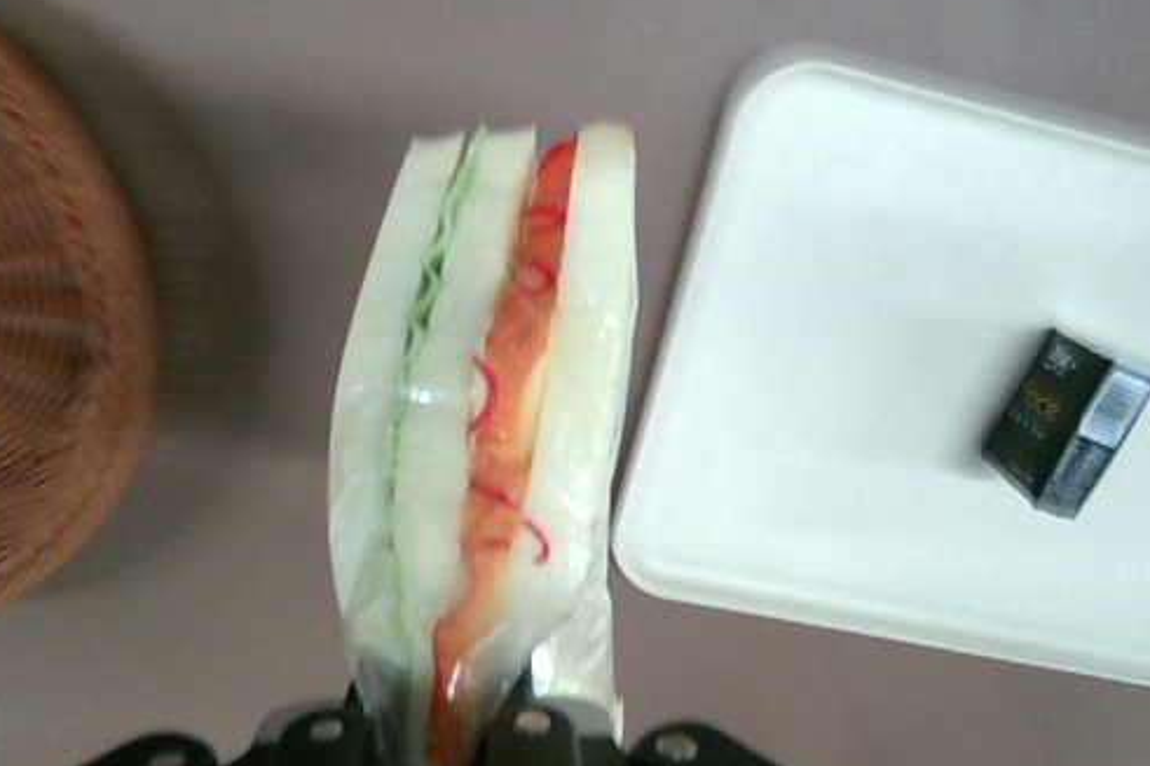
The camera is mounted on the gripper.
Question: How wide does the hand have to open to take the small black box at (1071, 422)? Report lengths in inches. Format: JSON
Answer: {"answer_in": 2.1}

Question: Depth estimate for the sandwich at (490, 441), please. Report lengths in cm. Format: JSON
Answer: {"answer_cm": 14.5}

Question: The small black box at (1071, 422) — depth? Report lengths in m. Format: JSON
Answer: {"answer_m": 0.399}

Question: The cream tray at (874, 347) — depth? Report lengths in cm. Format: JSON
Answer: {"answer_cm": 43.1}

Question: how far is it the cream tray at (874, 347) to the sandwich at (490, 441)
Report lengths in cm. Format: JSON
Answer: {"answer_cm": 32.5}

